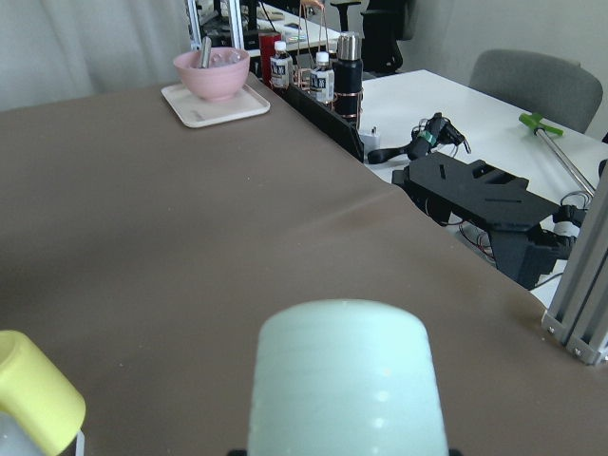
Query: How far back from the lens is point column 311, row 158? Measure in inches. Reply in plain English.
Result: Point column 311, row 158 sits 34.5 inches from the camera.
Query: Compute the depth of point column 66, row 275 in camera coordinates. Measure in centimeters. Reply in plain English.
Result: Point column 66, row 275 appears at a camera distance of 61.8 centimeters.
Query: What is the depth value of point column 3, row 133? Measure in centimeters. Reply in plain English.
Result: Looking through the camera, point column 3, row 133 is about 104.5 centimeters away.
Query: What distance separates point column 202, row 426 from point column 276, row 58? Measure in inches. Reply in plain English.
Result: A straight line from point column 202, row 426 to point column 276, row 58 would be 39.5 inches long.
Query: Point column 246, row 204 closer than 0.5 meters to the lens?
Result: nope
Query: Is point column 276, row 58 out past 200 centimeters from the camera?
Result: nope
